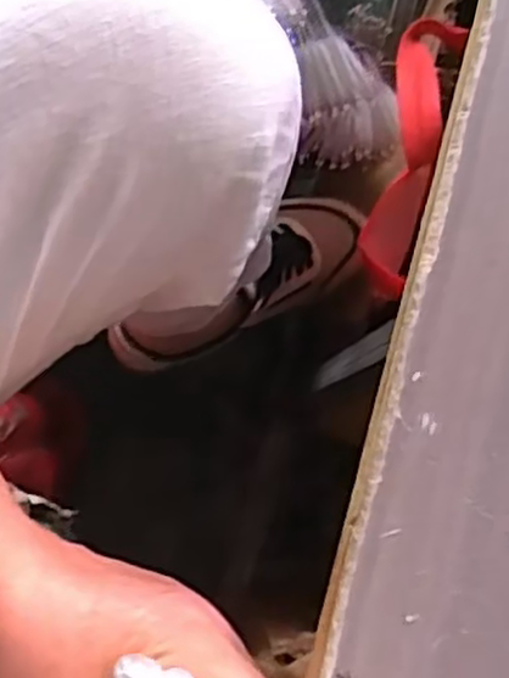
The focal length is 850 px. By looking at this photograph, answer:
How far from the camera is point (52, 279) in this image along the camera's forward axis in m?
0.29

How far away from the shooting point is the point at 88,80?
0.831 feet

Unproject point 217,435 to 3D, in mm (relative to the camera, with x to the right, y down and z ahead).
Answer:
(-40, 98, 891)

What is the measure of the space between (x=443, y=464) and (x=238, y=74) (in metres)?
0.14

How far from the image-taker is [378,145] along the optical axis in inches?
26.08

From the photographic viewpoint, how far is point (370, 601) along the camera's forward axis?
26.3 cm

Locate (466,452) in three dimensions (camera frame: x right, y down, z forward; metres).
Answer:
(0.065, 0.034, 0.272)

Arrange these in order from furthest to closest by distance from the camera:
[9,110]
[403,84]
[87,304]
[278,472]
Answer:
1. [278,472]
2. [403,84]
3. [87,304]
4. [9,110]

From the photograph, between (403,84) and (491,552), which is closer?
(491,552)

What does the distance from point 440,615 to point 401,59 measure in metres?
0.49

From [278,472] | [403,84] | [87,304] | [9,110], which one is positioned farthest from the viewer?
[278,472]

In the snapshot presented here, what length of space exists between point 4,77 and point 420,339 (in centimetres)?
15.5

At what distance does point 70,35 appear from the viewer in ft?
0.83

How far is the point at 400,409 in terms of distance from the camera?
10.71 inches

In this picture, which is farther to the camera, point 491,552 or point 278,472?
point 278,472

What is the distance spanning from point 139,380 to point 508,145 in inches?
24.81

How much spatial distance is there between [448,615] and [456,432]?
0.175 ft

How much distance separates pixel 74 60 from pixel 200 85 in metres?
0.04

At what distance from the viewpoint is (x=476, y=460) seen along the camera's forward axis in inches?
10.71

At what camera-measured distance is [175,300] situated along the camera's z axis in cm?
33.2

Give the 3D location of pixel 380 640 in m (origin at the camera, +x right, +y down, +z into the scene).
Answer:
(0.036, 0.088, 0.262)

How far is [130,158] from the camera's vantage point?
0.874 ft
